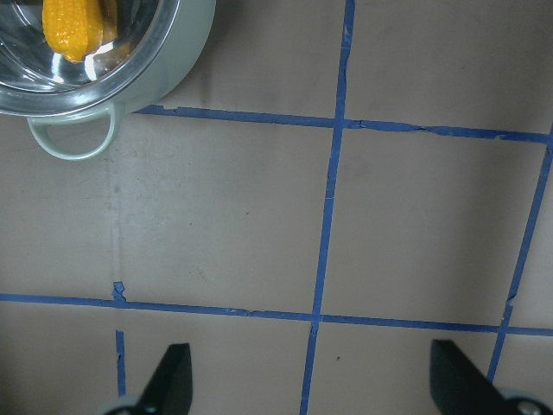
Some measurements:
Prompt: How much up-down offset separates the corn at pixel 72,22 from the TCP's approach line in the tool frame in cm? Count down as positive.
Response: -19.6

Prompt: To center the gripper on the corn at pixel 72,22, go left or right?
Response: left

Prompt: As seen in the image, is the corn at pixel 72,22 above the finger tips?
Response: yes

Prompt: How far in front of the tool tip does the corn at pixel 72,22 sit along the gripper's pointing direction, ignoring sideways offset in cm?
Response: 18.9

